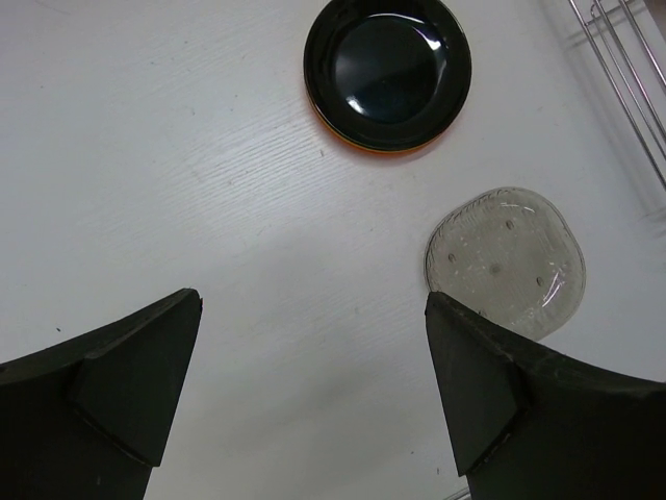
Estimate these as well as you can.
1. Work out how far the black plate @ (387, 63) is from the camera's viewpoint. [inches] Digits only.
14.6
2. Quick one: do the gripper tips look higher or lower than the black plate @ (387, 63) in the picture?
lower
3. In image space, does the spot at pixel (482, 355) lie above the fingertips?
no
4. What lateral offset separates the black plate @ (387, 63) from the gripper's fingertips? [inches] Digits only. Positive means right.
2.4
